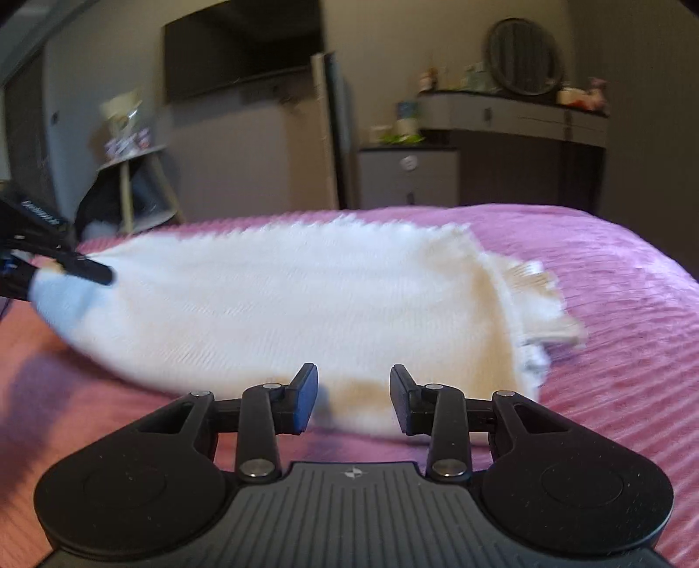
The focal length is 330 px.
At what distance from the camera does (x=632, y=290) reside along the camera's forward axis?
0.232m

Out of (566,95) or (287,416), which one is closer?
(287,416)

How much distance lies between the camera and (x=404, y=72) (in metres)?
1.265

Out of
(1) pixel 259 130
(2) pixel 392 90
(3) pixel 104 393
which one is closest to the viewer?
(3) pixel 104 393

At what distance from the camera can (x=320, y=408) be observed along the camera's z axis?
160 millimetres

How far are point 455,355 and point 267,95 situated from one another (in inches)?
68.74

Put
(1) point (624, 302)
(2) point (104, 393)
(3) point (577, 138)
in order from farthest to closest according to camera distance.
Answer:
(3) point (577, 138), (1) point (624, 302), (2) point (104, 393)

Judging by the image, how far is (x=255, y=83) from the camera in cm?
140.8

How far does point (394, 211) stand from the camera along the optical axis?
448 millimetres

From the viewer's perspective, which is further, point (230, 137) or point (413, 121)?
point (230, 137)

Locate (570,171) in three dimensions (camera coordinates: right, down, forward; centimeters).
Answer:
(112.7, -65.9, 133.6)

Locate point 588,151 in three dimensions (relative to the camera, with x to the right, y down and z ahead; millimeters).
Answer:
(1129, -704, 1156)

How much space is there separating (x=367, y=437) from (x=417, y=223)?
30.5 cm

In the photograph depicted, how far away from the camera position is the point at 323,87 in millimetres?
1183

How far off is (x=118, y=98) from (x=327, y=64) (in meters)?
1.238

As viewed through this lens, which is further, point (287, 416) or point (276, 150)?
point (276, 150)

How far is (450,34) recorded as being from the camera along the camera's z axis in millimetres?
1133

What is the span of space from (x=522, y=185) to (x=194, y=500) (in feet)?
5.833

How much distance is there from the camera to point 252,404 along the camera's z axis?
8.4cm

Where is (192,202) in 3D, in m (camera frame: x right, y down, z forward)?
(-0.978, -0.572, 1.736)

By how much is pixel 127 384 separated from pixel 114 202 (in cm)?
190.4

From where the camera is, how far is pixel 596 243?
1.054ft

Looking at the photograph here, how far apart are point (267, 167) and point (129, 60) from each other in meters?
1.268
